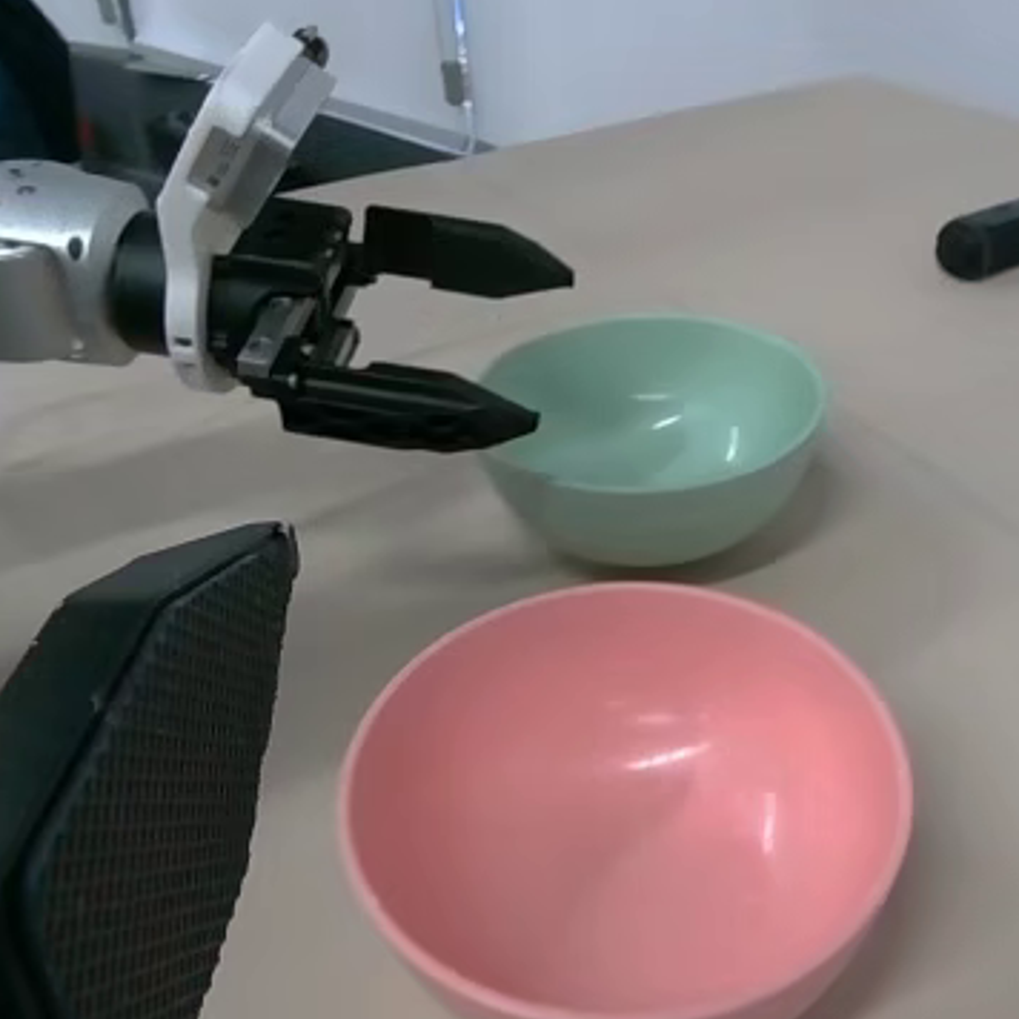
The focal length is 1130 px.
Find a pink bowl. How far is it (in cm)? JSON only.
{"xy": [639, 811], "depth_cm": 30.3}
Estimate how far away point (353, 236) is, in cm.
70.4
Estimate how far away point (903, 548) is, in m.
0.40
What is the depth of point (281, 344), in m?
0.33
